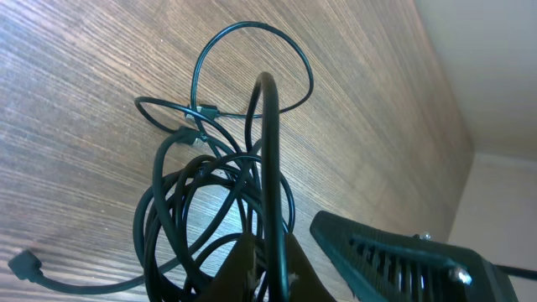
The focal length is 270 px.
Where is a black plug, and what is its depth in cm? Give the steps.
Location: (25, 264)
Edges: (17, 255), (35, 277)
Apparent size = √((35 − 17)² + (277 − 255)²) = 28 px
Physical size ≈ 2.0 cm
Distance = focal length × physical size ÷ apparent size = 270 × 2.0 ÷ 28 = 19.3 cm
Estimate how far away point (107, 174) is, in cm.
20.5
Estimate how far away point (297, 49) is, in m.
0.305
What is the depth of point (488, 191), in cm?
76.1
